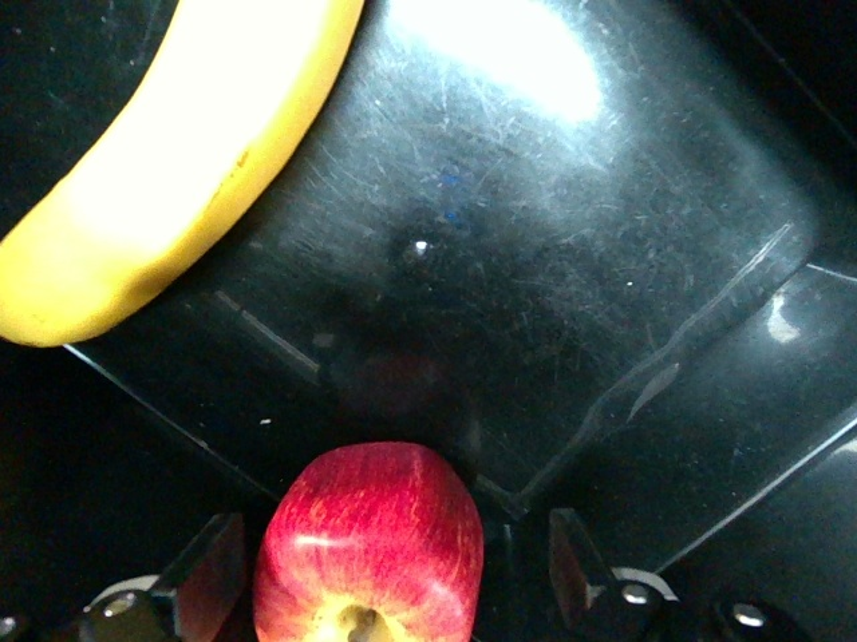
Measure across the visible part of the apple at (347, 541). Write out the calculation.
Real size ~ 6.5 cm
Edges: (263, 541), (482, 541)
Size in the image = 482 - 263 = 219 px
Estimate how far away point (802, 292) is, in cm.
16.4
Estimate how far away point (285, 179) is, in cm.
16.4
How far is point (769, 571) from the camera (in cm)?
17.7
